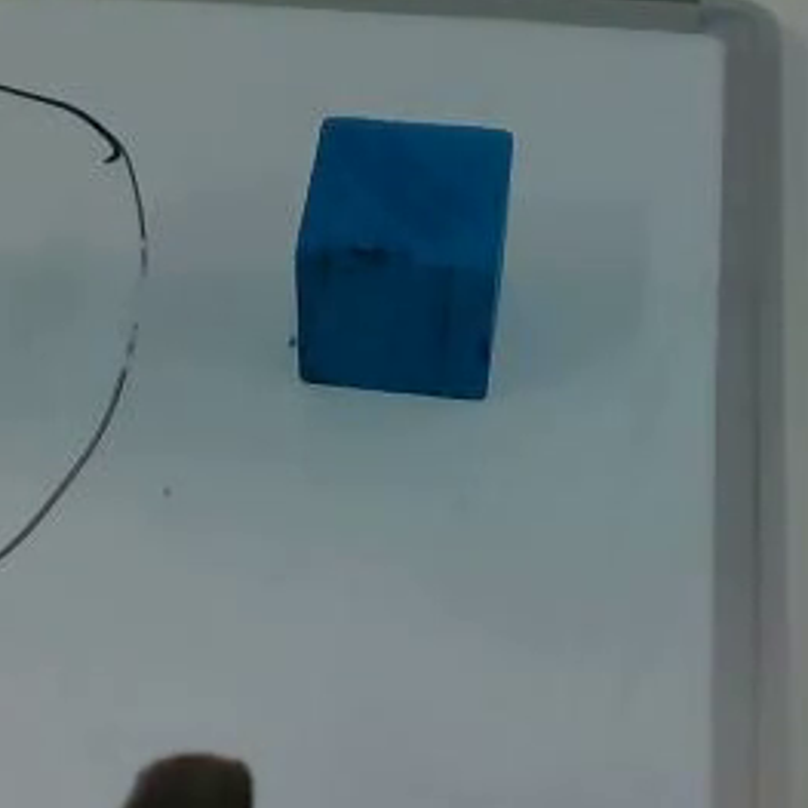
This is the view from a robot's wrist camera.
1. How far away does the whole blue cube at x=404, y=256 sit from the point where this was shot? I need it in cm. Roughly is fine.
44 cm
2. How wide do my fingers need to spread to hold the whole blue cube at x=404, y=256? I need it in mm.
49 mm
